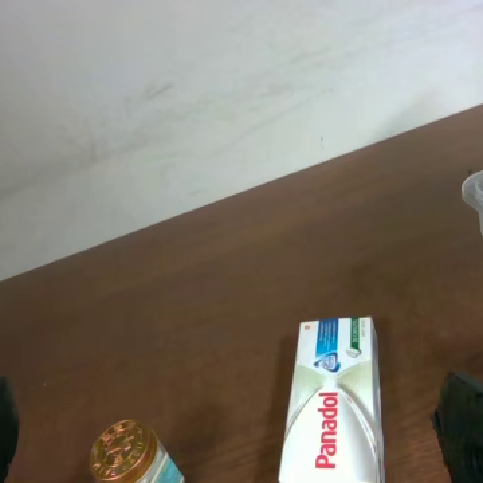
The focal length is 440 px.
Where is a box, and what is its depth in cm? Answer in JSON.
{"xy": [332, 442], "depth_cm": 23.3}
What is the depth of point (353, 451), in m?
0.226
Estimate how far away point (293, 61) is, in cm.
55.8
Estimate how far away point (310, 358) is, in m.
0.289
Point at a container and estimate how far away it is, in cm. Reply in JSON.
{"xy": [129, 458], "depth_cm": 22.9}
